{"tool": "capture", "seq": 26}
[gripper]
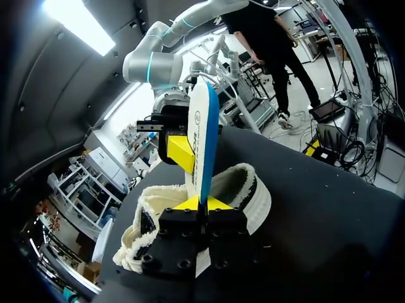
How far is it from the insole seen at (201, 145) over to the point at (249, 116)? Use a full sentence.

The straight-line distance between the insole seen at (201, 145) and the point at (249, 116) is 4.9 ft.

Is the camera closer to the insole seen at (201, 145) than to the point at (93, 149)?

yes

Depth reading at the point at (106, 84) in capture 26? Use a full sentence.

Relative to the camera, the point at (106, 84) in capture 26 sits at a depth of 10.8 ft.

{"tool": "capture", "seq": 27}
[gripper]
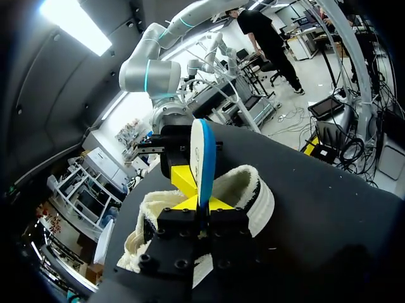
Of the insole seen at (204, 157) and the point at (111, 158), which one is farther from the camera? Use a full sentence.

Given the point at (111, 158) and the insole seen at (204, 157), the farther one from the lens is the point at (111, 158).

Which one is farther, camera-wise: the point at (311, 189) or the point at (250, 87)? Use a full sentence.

From the camera's viewpoint, the farther of the point at (311, 189) and the point at (250, 87) is the point at (250, 87).

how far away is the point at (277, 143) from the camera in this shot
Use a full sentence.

The range from the camera to the point at (277, 143) is 0.7 ft.

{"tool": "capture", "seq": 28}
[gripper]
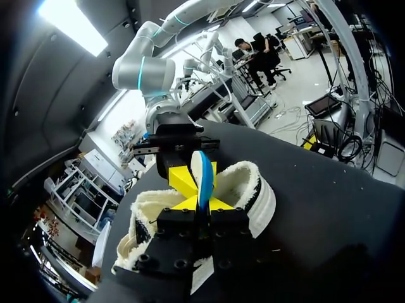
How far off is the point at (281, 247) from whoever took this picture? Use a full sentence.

The depth of the point at (281, 247) is 0.3 ft.

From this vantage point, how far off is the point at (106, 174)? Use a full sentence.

The distance between the lens and the point at (106, 174) is 10.8 ft.

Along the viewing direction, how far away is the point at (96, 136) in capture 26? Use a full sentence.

The distance from the camera to the point at (96, 136) in capture 26 comes out to 11.9 ft.

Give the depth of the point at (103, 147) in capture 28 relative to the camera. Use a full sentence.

The camera sees the point at (103, 147) in capture 28 at a depth of 12.6 ft.

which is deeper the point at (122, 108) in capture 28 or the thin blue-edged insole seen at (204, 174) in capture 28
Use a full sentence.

In terms of distance to the camera, between the point at (122, 108) in capture 28 and the thin blue-edged insole seen at (204, 174) in capture 28 the larger belongs to the point at (122, 108) in capture 28.

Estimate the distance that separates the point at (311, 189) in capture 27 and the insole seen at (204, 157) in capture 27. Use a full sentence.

The direct distance between the point at (311, 189) in capture 27 and the insole seen at (204, 157) in capture 27 works out to 0.4 ft.

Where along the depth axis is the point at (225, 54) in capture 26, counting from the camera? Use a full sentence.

Measured from the camera, the point at (225, 54) in capture 26 is 4.3 ft away.

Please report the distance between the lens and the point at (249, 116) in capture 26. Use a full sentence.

Along the camera's viewing axis, the point at (249, 116) in capture 26 is 4.8 ft out.

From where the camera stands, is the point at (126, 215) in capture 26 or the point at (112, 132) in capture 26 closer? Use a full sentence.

In the comparison between the point at (126, 215) in capture 26 and the point at (112, 132) in capture 26, the closer to the camera is the point at (126, 215) in capture 26.

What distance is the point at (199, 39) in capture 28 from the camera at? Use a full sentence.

The camera sees the point at (199, 39) in capture 28 at a depth of 12.7 ft.

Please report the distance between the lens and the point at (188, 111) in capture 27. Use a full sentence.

From the lens, the point at (188, 111) in capture 27 is about 0.9 ft away.

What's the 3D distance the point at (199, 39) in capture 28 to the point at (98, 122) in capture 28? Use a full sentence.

The actual distance between the point at (199, 39) in capture 28 and the point at (98, 122) in capture 28 is close to 16.3 ft.

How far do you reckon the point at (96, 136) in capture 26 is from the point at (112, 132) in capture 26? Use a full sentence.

The real-world distance between the point at (96, 136) in capture 26 and the point at (112, 132) in capture 26 is approximately 2.4 ft.

